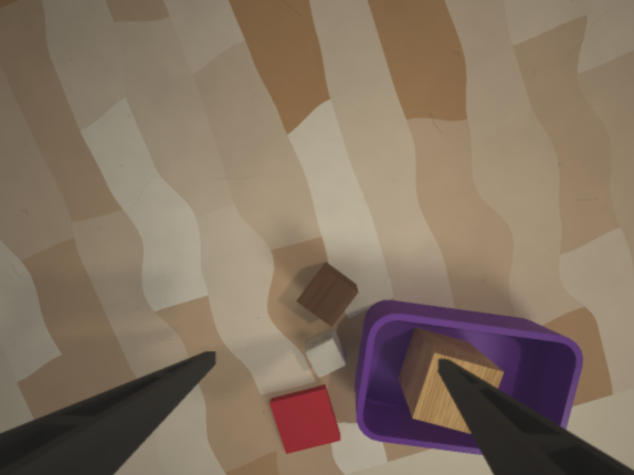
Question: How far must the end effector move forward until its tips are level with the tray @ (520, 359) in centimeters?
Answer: 11.0cm.

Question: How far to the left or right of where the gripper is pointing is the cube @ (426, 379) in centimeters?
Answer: Right: 5.9cm.

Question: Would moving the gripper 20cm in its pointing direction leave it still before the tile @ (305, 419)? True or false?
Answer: False.

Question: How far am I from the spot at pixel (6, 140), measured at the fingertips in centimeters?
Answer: 30.5cm.

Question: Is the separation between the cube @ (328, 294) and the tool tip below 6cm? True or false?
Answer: False.

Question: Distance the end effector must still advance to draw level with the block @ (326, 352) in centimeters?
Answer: 8.5cm.

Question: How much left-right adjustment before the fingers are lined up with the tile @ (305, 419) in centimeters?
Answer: Left: 2.9cm.

